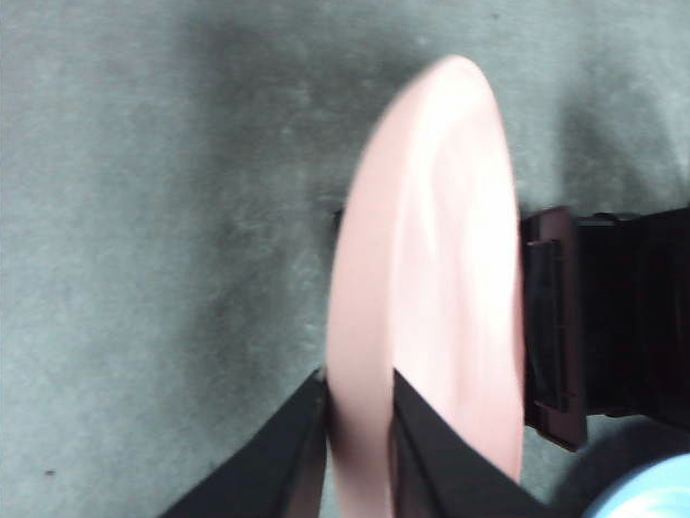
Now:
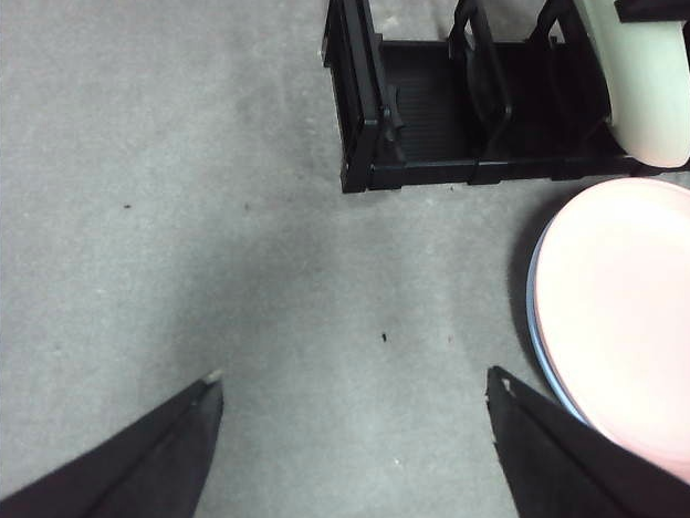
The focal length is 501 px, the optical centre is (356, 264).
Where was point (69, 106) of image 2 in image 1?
out of view
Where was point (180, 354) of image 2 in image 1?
out of view
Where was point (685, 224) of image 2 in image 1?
out of view
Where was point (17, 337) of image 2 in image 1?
out of view
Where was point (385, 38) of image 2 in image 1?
hidden
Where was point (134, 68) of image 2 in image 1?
[58, 243]
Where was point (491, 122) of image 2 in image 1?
[552, 417]
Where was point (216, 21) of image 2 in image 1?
[185, 158]
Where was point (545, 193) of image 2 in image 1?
[592, 432]
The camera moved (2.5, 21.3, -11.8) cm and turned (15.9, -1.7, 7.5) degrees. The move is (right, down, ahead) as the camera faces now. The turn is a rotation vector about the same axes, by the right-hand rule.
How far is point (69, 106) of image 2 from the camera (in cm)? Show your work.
Match in image 1: out of view, so can't triangulate
Depth ≈ 33.6 cm
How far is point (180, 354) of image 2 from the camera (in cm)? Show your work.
Match in image 1: out of view, so can't triangulate
Depth ≈ 29.3 cm
